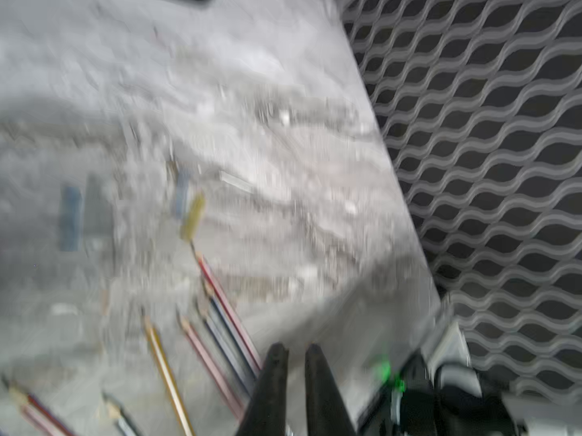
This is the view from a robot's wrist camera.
Depth reading at the spot at (133, 418)? I need it in centimetres. Answer: 20.7 centimeters
Check whether the distance from the camera to the spot at (407, 301) is below 100 centimeters. Answer: yes
Give me the direct distance from the spot at (153, 200) to the spot at (133, 418). I need it in centimetres. Answer: 16.3 centimeters
In this image, which is closer: the spot at (48, 418) or the spot at (153, 200)? Answer: the spot at (48, 418)
Tell me how far into the scene the spot at (263, 34) sits, measured from the camera. I need it in centimetres. Answer: 42.4 centimeters
I'd like to know the distance between the spot at (70, 46) and the spot at (263, 34). I need it in centimetres. Answer: 27.1 centimeters
Give me the depth of the spot at (70, 46). I need it in centimetres. Answer: 24.3 centimeters
